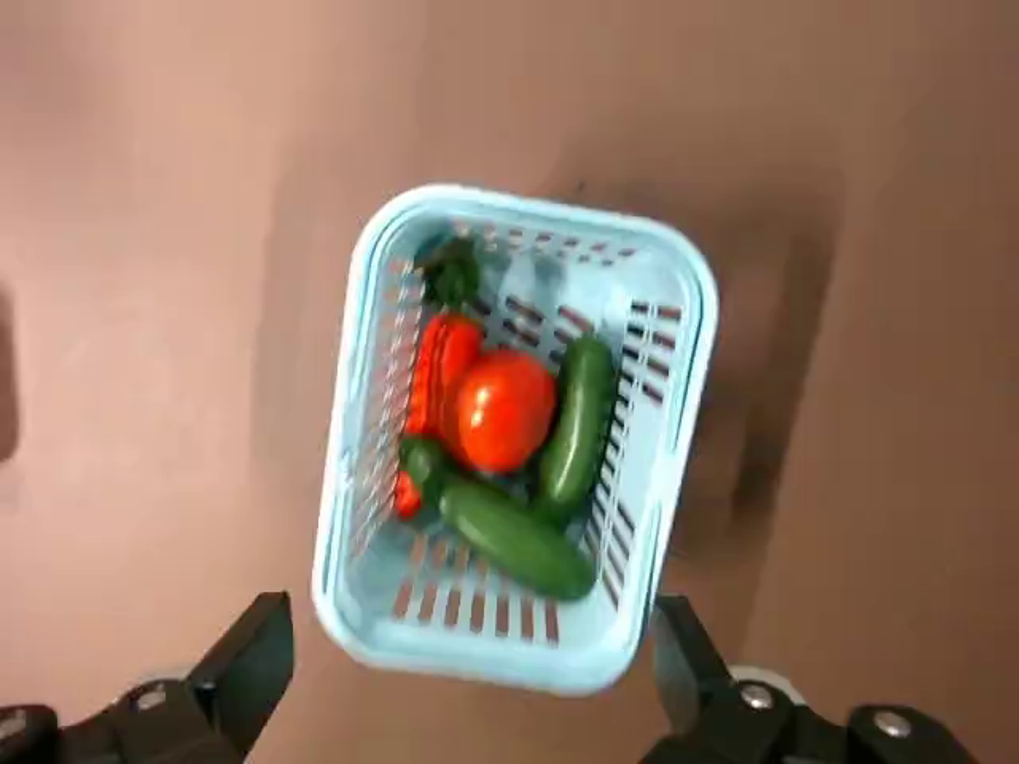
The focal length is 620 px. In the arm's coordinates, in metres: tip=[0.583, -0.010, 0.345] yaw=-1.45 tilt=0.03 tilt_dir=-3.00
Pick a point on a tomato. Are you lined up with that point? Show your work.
Tomato: pixel (505, 409)
Going straight down, the gripper lands at: (500, 406)
Gap right in the image ~ 0.004 m
Gap up in the image ~ -0.002 m
Image right, in the arm's axes = (cos(yaw), sin(yaw)) = (cos(-1.45), sin(-1.45)) = (0.121, -0.993)
Image up, in the arm's axes = (-sin(yaw), cos(yaw)) = (0.993, 0.121)
Move = gap right * image right + gap up * image up = 0.004 * (0.121, -0.993) + (-0.002) * (0.993, 0.121) = (-0.002, -0.004) m
Goal = tip + move = (0.583, -0.010) + (-0.002, -0.004) = (0.581, -0.014) m
Length of the move = sqrt((-0.002)**2 + (-0.004)**2) = 0.004 m
Lined up (within 0.02 m)? 0.004 < 0.02, so yes
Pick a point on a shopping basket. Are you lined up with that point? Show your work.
Shopping basket: pixel (371, 343)
Going straight down, the gripper lands at: (500, 406)
Gap right in the image ~ -0.070 m
Gap up in the image ~ 0.050 m
Image right, in the arm's axes = (cos(yaw), sin(yaw)) = (cos(-1.45), sin(-1.45)) = (0.121, -0.993)
Image up, in the arm's axes = (-sin(yaw), cos(yaw)) = (0.993, 0.121)
Move = gap right * image right + gap up * image up = -0.070 * (0.121, -0.993) + 0.050 * (0.993, 0.121) = (0.041, 0.076) m
Goal = tip + move = (0.583, -0.010) + (0.041, 0.076) = (0.624, 0.066) m
Length of the move = sqrt(0.041**2 + 0.076**2) = 0.086 m
Lined up (within 0.02 m)? 0.086 >= 0.02, so no
